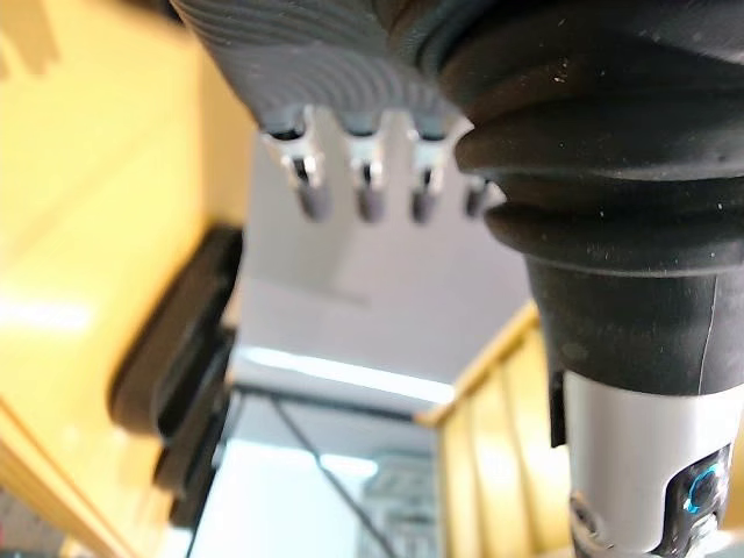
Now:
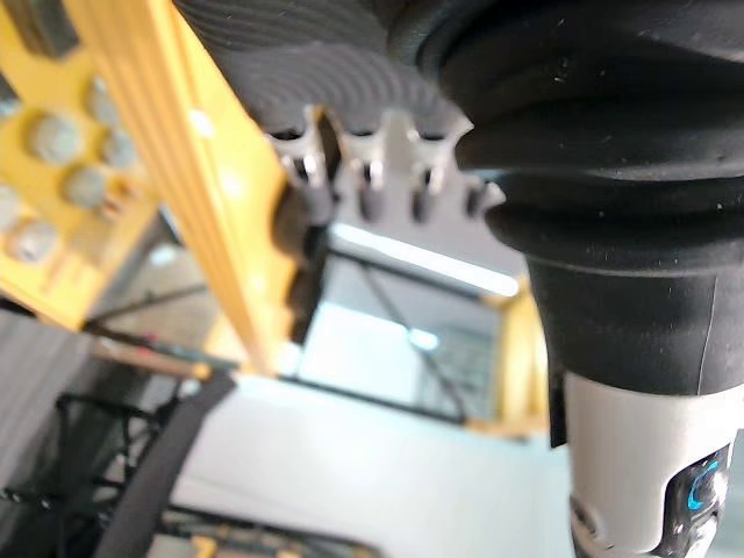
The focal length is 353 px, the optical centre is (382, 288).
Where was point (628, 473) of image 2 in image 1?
on the gripper
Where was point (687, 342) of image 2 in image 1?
on the gripper
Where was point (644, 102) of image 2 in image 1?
on the gripper
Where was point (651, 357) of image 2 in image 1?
on the gripper
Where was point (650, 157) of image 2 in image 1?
on the gripper
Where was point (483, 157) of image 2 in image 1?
on the gripper
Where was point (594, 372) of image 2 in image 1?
on the gripper
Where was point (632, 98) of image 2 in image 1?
on the gripper
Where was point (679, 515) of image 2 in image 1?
on the gripper
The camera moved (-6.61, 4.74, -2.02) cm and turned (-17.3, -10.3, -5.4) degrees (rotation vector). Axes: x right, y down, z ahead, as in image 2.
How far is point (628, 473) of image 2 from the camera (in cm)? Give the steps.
Same point in image 1: it moves with the camera, so can't triangulate
Depth ~ 7.5 cm
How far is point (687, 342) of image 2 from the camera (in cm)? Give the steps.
Same point in image 1: it moves with the camera, so can't triangulate
Depth ~ 6.1 cm
